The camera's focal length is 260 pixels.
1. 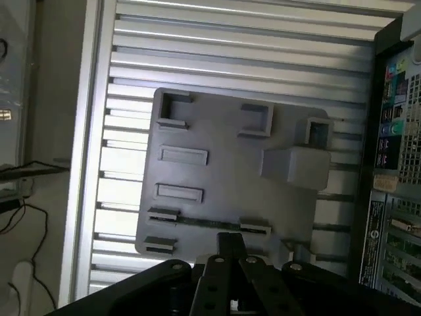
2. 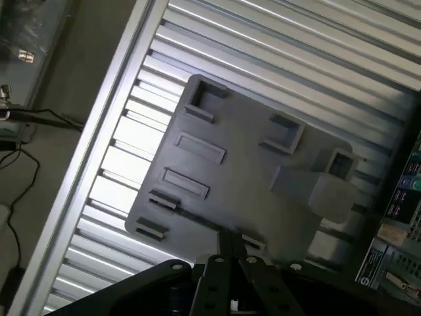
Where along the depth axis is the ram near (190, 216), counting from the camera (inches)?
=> about 11.9 inches
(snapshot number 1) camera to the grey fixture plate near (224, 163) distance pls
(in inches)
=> about 12.5 inches
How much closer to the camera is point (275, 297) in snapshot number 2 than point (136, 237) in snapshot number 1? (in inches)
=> 9.6 inches
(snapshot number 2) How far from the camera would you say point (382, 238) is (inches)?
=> about 11.4 inches
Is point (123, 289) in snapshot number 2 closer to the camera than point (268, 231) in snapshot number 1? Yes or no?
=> yes
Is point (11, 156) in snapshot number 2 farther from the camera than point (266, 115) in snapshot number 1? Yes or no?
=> yes
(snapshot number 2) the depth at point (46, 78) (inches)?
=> about 45.1 inches
